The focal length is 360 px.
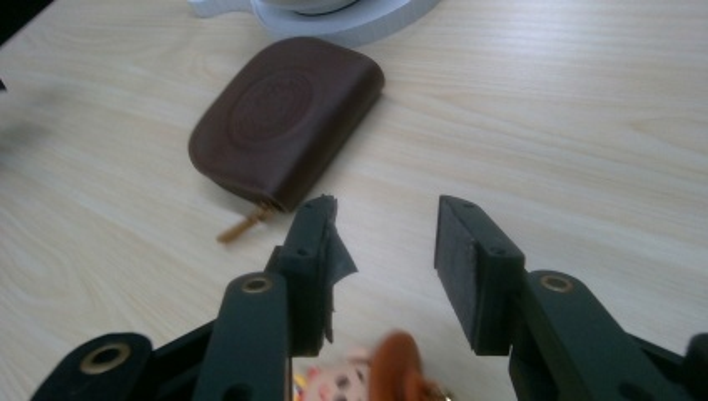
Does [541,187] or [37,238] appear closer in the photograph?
[541,187]

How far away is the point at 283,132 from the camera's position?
0.19m

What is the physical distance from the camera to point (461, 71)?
20.9 cm

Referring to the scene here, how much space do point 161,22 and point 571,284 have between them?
0.42 metres

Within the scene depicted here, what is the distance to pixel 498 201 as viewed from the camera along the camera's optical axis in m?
0.16

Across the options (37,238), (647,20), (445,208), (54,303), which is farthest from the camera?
(37,238)

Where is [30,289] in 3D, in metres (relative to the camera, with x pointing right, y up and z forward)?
(-0.203, -0.056, 0.227)

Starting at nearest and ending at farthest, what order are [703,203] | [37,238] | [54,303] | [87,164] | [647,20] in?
1. [703,203]
2. [647,20]
3. [54,303]
4. [37,238]
5. [87,164]

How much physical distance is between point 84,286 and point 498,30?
291mm

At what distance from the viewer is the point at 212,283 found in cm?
18.8

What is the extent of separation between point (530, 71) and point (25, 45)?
55.9cm

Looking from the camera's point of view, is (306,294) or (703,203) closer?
(306,294)

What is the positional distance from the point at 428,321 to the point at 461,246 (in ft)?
0.24

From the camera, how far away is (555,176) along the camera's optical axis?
161 mm

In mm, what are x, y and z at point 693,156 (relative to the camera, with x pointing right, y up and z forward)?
(139, 18, 148)

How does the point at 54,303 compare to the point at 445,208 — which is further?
the point at 54,303

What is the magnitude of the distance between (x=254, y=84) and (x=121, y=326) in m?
0.15

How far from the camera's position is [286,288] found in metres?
0.07

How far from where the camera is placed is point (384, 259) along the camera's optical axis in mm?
167

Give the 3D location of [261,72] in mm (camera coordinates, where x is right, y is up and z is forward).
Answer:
(-56, 78, 221)

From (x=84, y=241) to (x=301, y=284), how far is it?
0.23 m

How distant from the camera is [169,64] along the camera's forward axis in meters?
0.31

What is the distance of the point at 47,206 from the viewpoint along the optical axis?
266 mm
